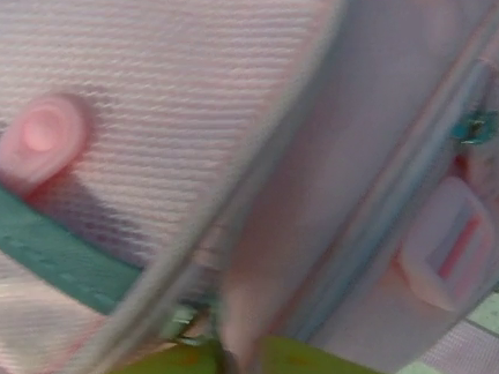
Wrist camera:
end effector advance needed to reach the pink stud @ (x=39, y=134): 0.4 inches
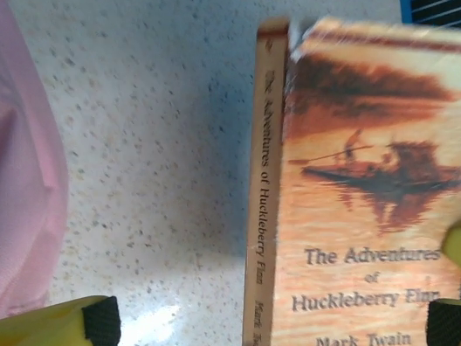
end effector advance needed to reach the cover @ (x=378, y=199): 3.0 inches
